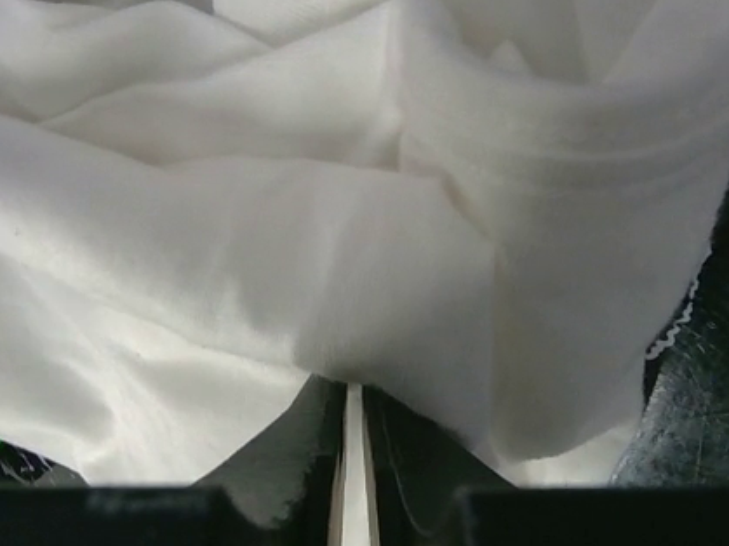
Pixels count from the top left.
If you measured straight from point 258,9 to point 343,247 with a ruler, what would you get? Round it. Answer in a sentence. The estimated distance from point 343,247 to point 258,9 is 4 centimetres.
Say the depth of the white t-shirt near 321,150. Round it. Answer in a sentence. In this image, the depth of the white t-shirt near 321,150 is roughly 12 centimetres.
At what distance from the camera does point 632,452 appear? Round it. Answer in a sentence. The z-distance from the camera to point 632,452 is 13 centimetres.
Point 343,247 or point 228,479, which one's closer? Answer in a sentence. When point 228,479 and point 343,247 are compared by distance to the camera, the closer is point 228,479.
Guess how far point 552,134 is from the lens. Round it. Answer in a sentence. Point 552,134 has a depth from the camera of 9 centimetres.
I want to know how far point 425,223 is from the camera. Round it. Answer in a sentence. In camera coordinates, point 425,223 has a depth of 11 centimetres.
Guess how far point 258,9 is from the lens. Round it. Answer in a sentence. Relative to the camera, point 258,9 sits at a depth of 12 centimetres.
